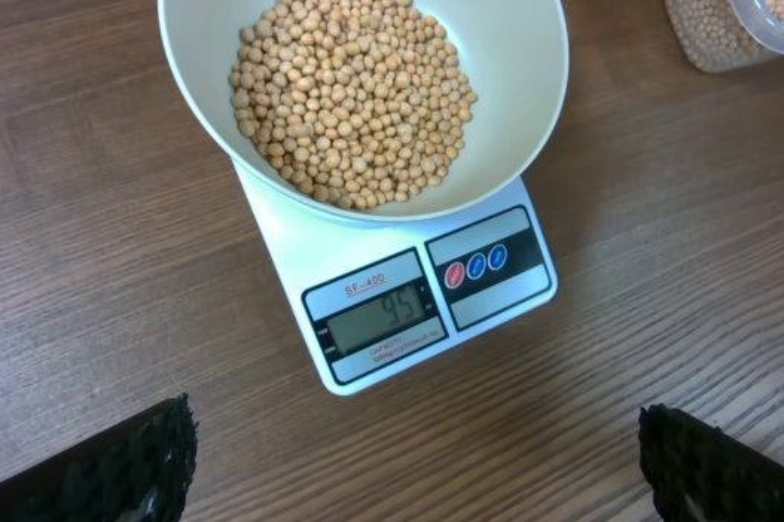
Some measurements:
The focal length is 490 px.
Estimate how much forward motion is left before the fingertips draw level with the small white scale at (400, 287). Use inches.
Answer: 6 in
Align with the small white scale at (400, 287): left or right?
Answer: Left
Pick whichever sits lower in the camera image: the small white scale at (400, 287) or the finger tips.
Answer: The finger tips
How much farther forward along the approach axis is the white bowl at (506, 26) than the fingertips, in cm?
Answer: 20 cm
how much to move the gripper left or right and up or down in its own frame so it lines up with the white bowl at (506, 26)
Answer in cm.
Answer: Right by 4 cm; up by 7 cm
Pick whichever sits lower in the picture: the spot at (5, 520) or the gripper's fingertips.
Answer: The spot at (5, 520)
